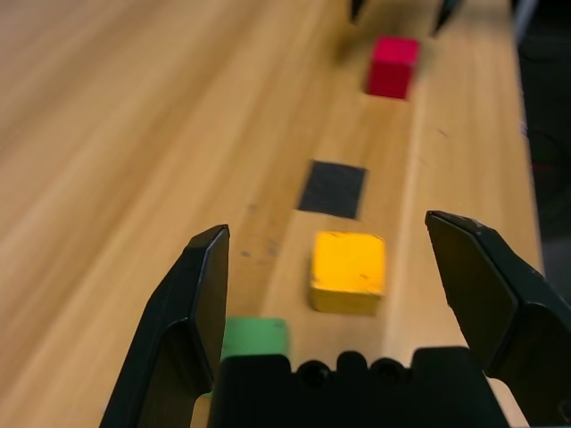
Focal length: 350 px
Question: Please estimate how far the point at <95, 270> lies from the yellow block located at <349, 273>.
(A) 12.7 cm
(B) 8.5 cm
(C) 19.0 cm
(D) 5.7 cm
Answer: (C)

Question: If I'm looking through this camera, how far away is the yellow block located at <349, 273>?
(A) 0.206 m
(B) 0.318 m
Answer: (A)

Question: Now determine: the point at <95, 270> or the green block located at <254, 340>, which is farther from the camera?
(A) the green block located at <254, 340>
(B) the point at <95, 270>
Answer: (B)

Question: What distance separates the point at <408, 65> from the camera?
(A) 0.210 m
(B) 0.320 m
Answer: (B)

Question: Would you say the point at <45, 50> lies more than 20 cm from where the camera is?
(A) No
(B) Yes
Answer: (B)

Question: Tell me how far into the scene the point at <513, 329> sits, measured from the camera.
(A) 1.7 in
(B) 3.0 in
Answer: (B)

